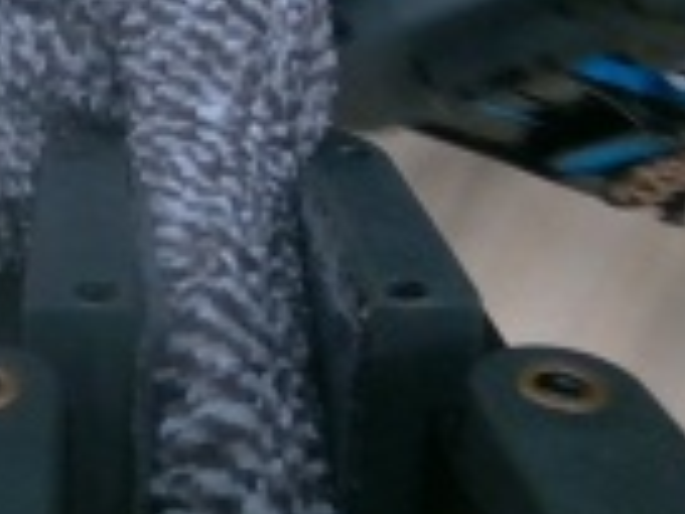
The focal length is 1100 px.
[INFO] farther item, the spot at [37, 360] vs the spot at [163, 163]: the spot at [163, 163]
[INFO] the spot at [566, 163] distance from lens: 7.9 inches
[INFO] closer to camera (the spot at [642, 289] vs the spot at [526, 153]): the spot at [526, 153]
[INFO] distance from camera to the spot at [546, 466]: 2.7 inches
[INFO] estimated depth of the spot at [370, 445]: 3.2 inches
